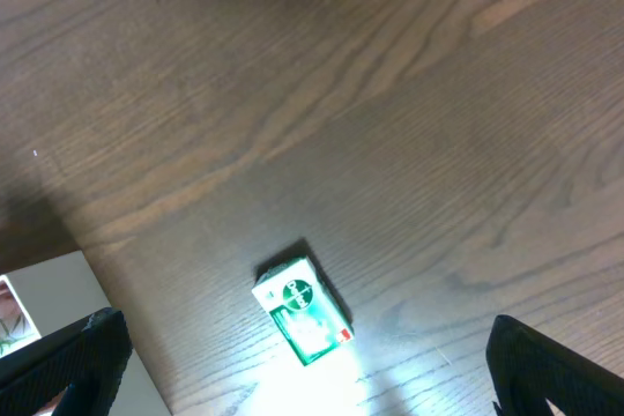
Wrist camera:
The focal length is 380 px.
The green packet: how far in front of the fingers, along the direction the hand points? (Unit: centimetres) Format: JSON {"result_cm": 19.4}
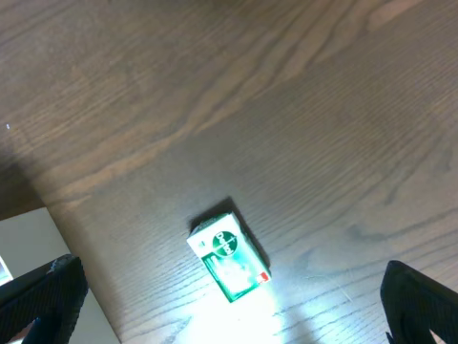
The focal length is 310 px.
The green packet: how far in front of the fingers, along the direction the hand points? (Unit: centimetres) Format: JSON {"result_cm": 19.4}
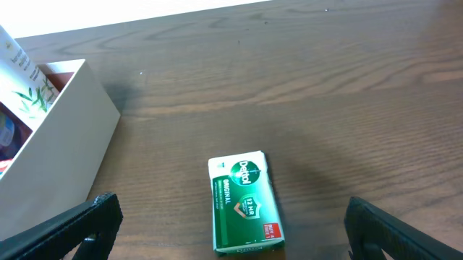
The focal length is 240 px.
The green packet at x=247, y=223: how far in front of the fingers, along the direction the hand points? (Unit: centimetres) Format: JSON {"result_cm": 6.7}
